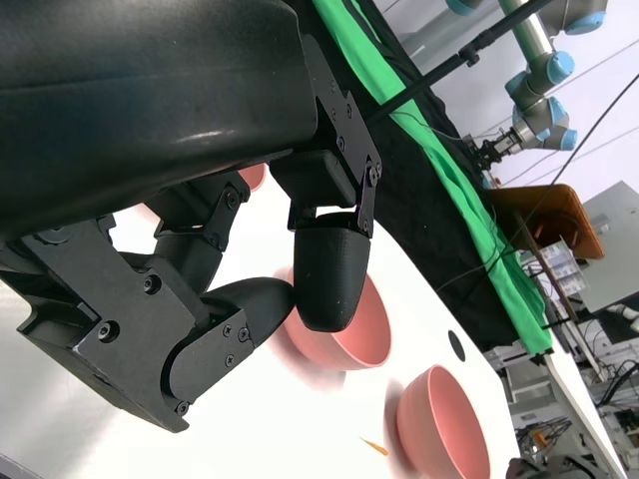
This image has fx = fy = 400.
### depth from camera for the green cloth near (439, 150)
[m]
0.887 m

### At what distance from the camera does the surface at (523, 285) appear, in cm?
105.4 cm

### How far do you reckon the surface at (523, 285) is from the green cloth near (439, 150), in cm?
45.7 cm

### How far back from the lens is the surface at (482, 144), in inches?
50.9 in

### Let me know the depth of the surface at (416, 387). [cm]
38.8 cm

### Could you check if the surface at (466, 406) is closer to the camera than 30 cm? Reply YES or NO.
NO

